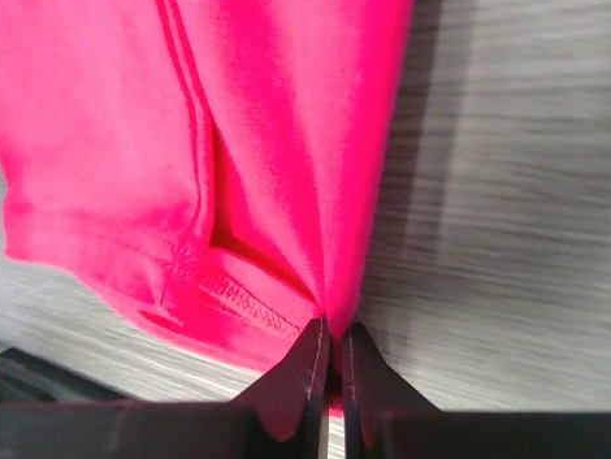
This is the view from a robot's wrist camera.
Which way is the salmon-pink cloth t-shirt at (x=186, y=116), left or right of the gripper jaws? Left, I think.
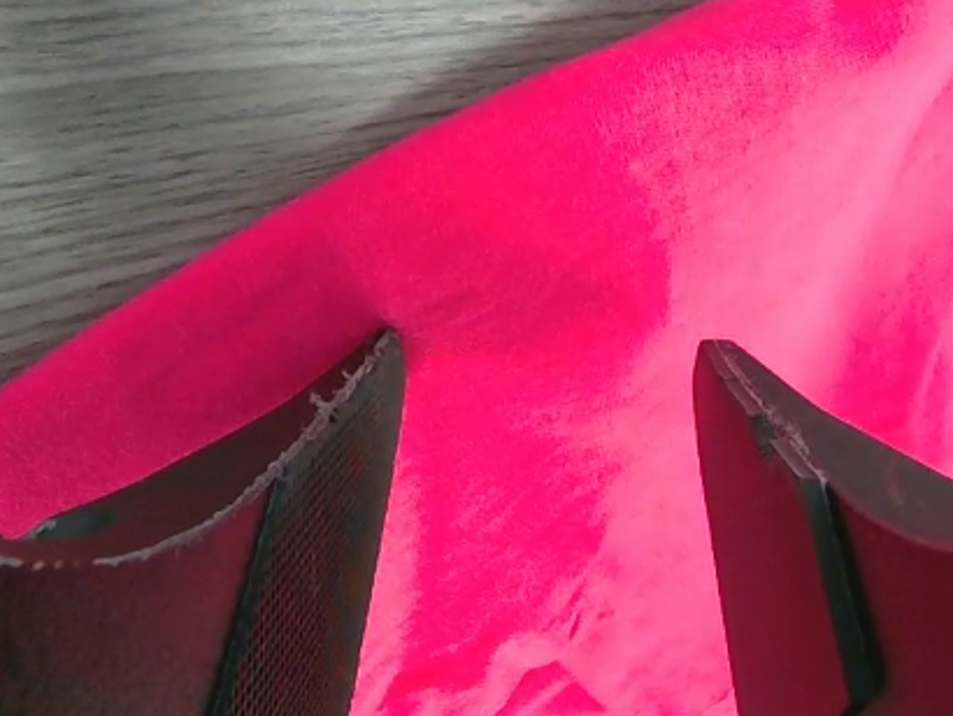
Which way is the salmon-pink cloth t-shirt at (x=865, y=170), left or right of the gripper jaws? Right, I think.
